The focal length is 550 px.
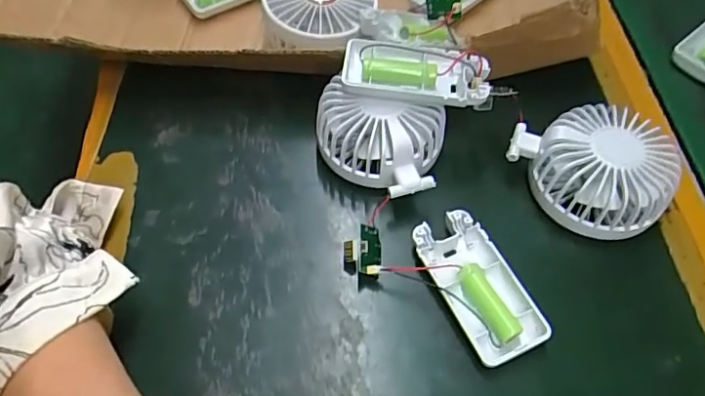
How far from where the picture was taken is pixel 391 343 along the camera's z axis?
31.8 centimetres

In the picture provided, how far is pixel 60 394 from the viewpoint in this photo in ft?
0.757

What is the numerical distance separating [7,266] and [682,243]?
0.388 meters

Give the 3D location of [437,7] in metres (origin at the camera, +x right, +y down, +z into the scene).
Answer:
(0.068, -0.152, 0.436)

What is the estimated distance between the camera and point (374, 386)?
0.304 meters

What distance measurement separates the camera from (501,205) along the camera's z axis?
0.390 metres

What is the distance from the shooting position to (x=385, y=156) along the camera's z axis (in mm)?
352

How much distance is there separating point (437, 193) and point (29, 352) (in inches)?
11.19

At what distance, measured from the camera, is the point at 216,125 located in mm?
405

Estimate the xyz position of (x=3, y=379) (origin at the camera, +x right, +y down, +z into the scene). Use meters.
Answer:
(-0.153, 0.080, 0.239)

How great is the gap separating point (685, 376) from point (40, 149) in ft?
1.927

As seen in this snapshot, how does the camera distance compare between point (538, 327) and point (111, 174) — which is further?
point (111, 174)

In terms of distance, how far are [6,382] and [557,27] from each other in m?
0.381

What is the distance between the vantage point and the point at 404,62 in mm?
356

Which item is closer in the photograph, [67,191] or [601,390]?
[601,390]

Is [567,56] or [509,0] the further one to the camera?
[509,0]

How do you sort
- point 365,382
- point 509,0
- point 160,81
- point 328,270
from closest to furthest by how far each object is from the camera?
point 365,382 → point 328,270 → point 160,81 → point 509,0

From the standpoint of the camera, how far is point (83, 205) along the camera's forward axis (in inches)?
13.78

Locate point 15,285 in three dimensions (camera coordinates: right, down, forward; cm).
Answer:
(-15.7, 4.1, 25.4)

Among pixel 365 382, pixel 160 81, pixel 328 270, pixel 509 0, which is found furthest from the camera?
pixel 509 0

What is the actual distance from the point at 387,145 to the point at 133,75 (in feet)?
0.714

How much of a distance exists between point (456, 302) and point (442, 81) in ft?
0.476

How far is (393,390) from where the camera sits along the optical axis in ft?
0.996
